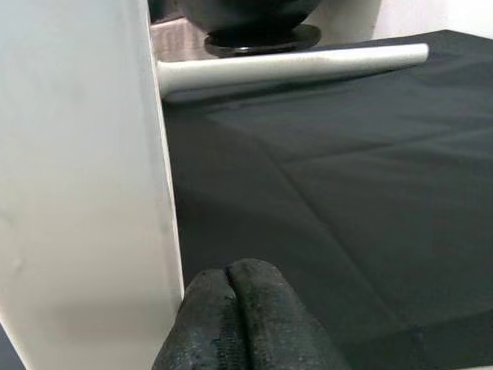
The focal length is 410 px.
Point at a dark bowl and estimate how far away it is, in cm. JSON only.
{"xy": [220, 17], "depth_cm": 93.6}
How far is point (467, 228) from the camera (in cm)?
27.8
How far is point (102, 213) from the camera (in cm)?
7.3
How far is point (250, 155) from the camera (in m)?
0.406
